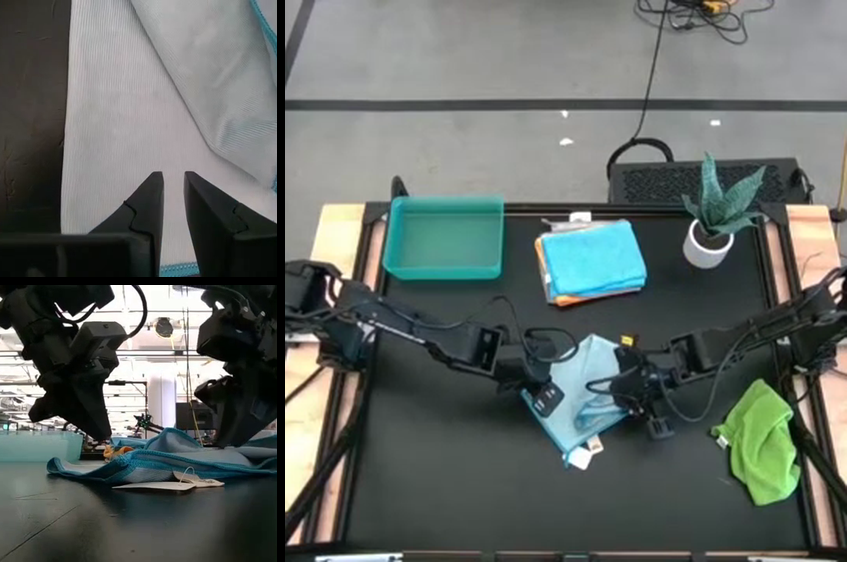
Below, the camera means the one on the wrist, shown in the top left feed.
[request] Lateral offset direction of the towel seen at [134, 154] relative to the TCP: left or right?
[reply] Left.
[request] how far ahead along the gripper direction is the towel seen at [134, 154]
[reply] 4.0 cm.
